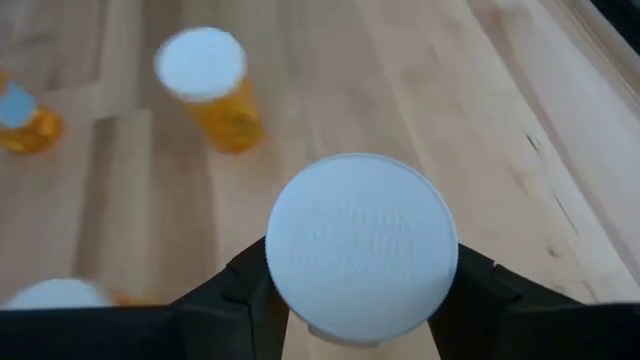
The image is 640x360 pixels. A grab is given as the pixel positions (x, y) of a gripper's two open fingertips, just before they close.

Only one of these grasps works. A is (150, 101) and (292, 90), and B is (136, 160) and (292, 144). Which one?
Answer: A

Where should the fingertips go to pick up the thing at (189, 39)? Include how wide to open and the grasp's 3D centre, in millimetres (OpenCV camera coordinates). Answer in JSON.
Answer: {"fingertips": [[166, 121], [269, 74]], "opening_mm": 68, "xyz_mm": [-65, -51, 197]}

